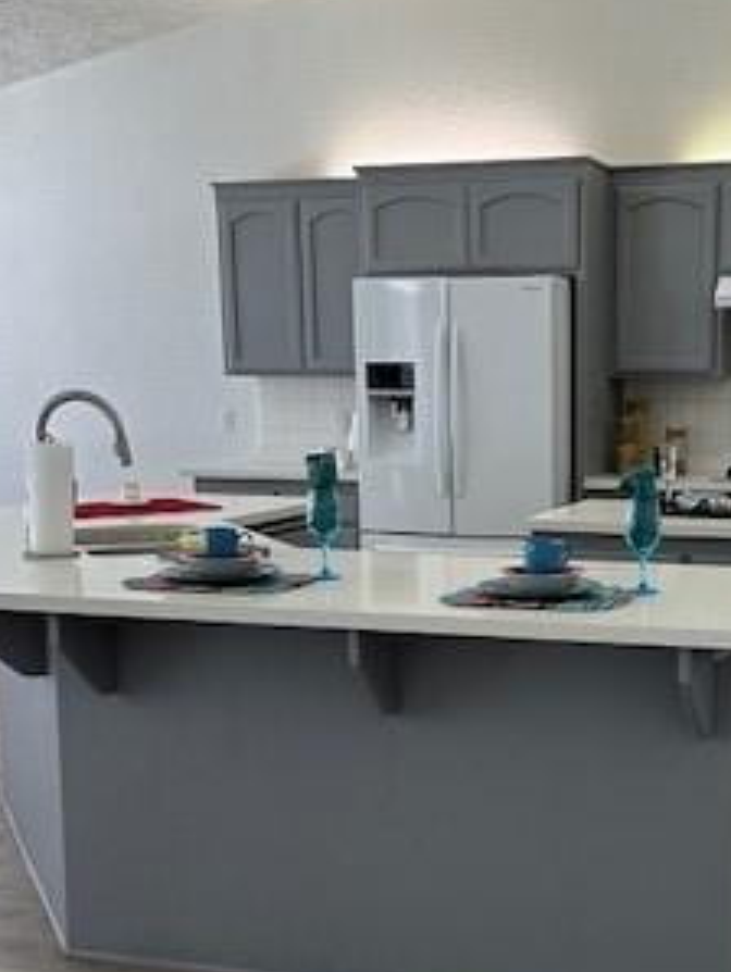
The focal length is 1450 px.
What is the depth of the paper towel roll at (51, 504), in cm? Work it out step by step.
Endpoints: (51, 435), (48, 559)
Real span ≈ 29.6 cm
Span in the image = √((51 − 48)² + (559 − 435)²) = 124 px
Depth = focal length × real span / span in the image = 1450 × 29.6 / 124 = 346.1 cm
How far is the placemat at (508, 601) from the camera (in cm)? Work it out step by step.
Endpoints: (440, 598), (636, 598)
Real span ≈ 38.2 cm
Span in the image = 636 − 440 = 196 px
Depth = focal length × real span / span in the image = 1450 × 38.2 / 196 = 282.6 cm
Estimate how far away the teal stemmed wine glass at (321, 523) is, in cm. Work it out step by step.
Endpoints: (321, 450), (326, 580)
Real span ≈ 28.4 cm
Span in the image = √((326 − 321)² + (580 − 450)²) = 130 px
Depth = focal length × real span / span in the image = 1450 × 28.4 / 130 = 316.8 cm
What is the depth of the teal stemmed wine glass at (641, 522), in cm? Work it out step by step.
Endpoints: (643, 464), (643, 595)
Real span ≈ 26.8 cm
Span in the image = 595 − 464 = 131 px
Depth = focal length × real span / span in the image = 1450 × 26.8 / 131 = 296.6 cm
